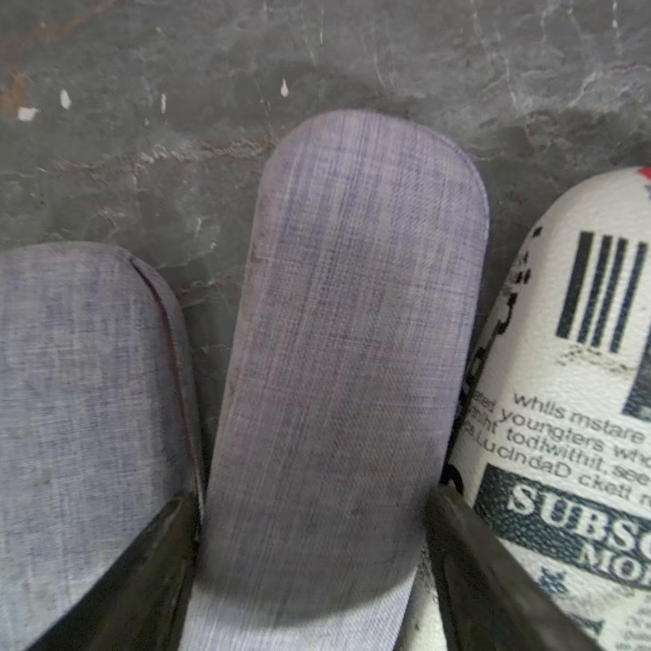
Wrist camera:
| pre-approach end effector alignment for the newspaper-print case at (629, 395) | Right by 67 mm, then up by 38 mm |
